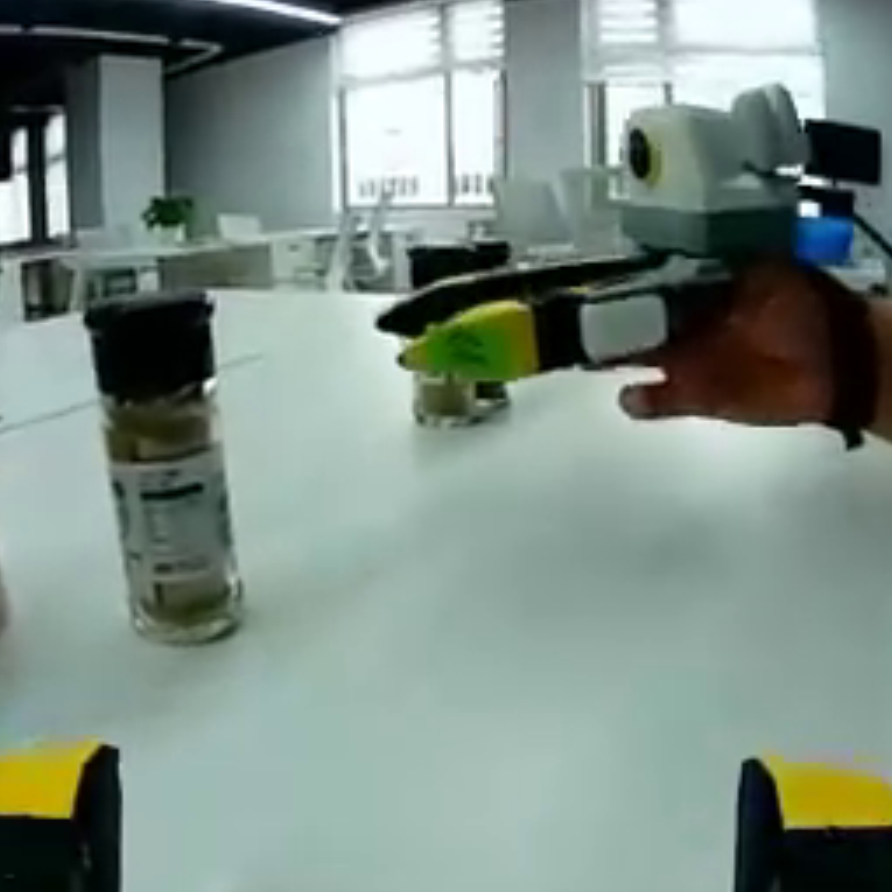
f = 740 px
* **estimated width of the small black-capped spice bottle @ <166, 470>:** 1.3 inches
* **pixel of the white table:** <494, 687>
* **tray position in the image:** Not found
